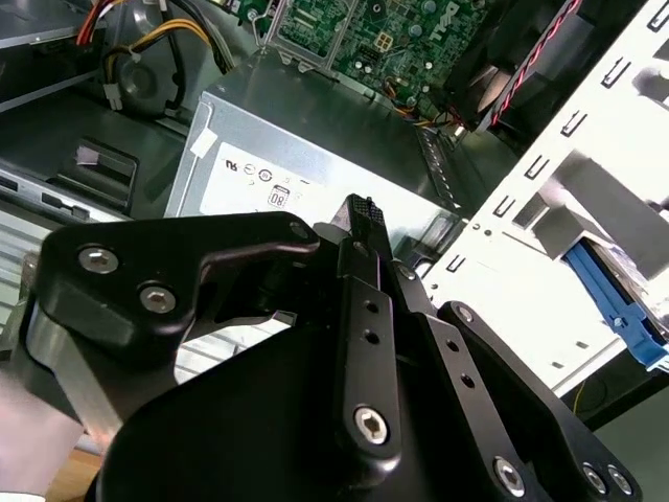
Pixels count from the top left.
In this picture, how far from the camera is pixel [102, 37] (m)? approx. 0.302 metres
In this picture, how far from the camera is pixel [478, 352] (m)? approx. 0.107 metres
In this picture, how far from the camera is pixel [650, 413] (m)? approx. 1.670 metres
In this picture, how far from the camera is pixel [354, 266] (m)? approx. 0.112 metres
